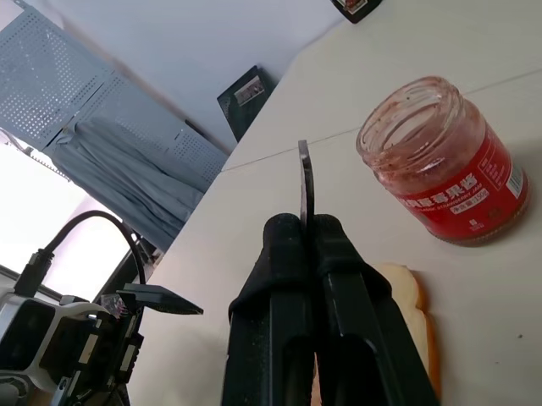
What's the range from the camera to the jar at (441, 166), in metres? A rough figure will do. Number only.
0.15
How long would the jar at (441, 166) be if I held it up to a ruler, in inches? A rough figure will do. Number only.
4
